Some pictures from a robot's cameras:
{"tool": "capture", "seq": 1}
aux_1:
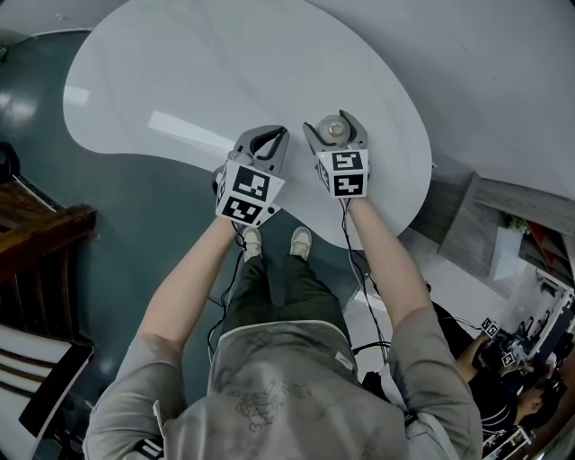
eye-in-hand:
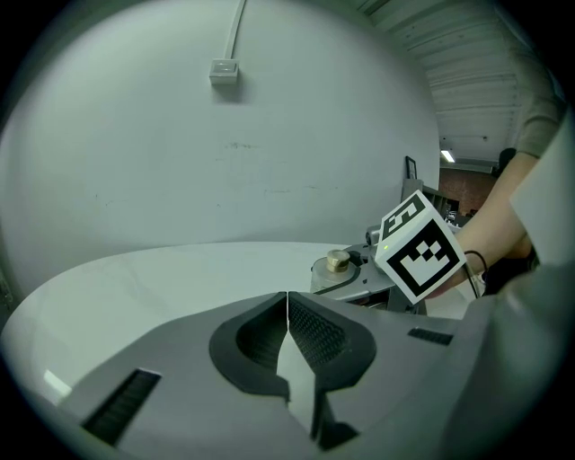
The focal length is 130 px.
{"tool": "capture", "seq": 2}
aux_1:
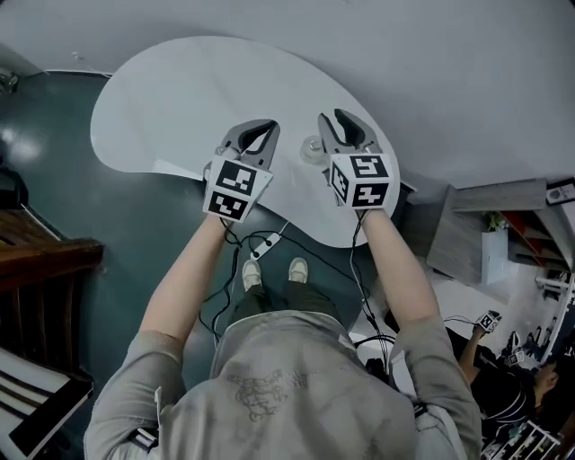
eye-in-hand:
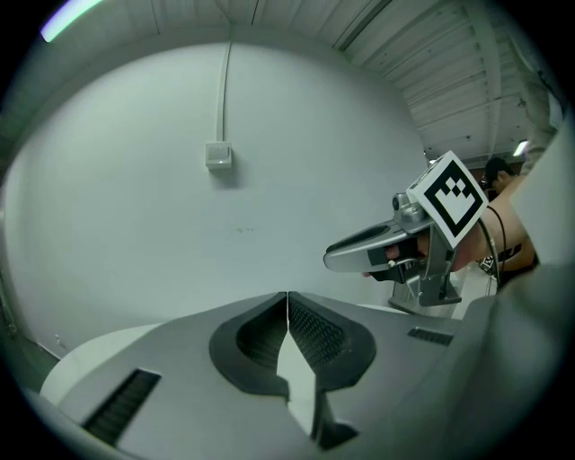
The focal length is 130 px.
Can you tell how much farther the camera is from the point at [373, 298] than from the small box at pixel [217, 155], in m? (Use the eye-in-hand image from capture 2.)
0.356 m farther.
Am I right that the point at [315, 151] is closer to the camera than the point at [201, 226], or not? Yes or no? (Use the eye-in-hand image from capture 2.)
No.
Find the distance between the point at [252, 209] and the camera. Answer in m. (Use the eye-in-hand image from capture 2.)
0.474 m, roughly.
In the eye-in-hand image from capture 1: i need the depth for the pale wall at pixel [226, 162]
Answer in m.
It's roughly 0.377 m from the lens.
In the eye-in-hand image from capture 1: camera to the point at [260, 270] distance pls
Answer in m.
0.355 m from the camera.
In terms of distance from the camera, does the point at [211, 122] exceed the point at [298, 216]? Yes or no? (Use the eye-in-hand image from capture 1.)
No.
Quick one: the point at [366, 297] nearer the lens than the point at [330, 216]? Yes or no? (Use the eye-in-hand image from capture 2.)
No.
